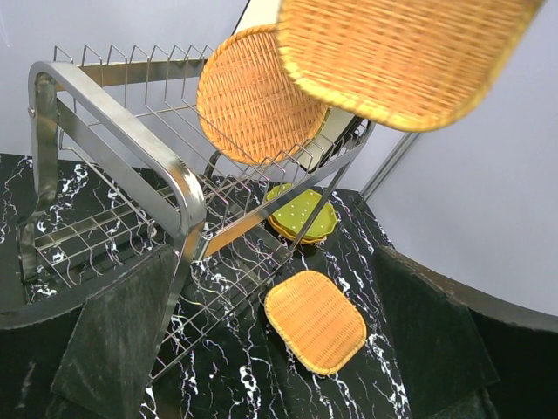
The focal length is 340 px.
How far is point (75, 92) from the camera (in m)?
0.252
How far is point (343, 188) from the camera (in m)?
1.140
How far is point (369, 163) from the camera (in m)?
1.082
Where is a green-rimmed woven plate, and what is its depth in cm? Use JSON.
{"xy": [293, 214], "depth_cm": 89.2}
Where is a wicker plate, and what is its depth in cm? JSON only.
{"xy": [407, 65], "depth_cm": 31.3}
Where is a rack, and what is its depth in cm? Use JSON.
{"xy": [120, 113], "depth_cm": 25.0}
